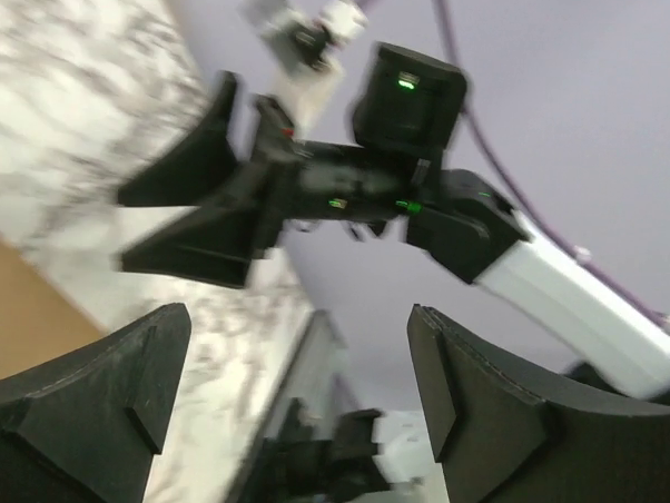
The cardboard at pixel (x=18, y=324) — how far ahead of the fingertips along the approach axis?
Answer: 4.8 cm
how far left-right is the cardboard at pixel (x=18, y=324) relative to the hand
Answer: 16.3 cm to the left
